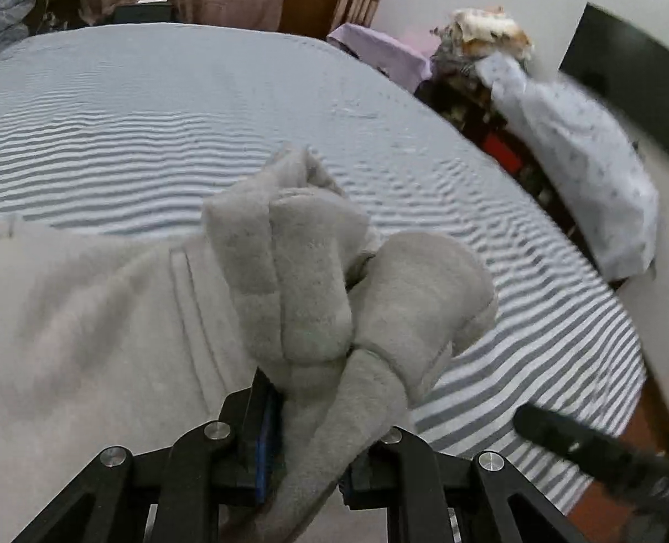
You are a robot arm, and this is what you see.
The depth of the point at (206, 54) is 65.1cm.
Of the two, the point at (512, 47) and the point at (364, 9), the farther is the point at (364, 9).
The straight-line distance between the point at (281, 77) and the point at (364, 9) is 320.4cm.
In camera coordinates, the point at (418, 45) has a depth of 246.6cm.
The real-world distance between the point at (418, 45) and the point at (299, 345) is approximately 322.3cm.
